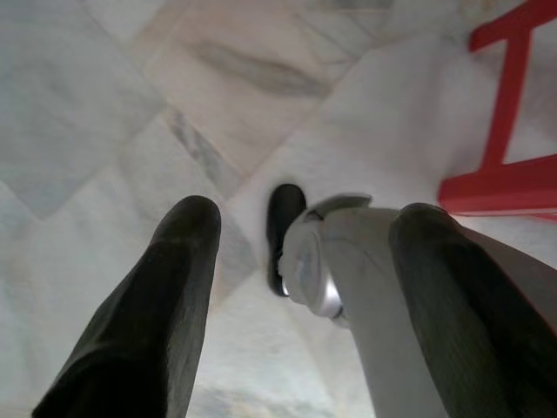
what depth is the point at (108, 97) at 634 millimeters.
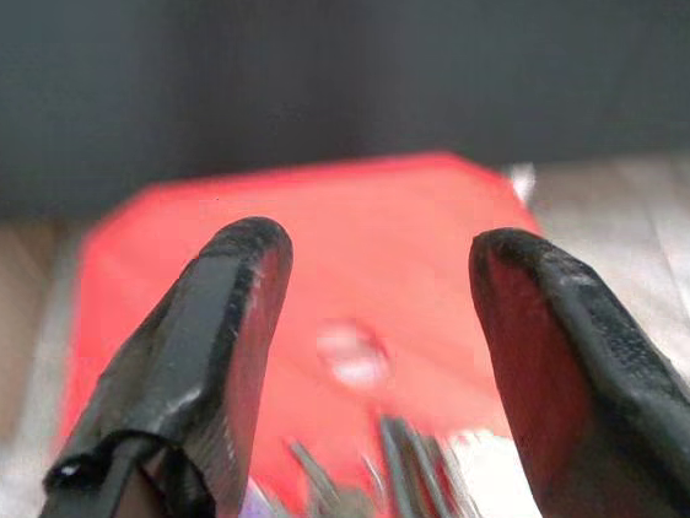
what depth is the point at (614, 303) at 65 millimeters.
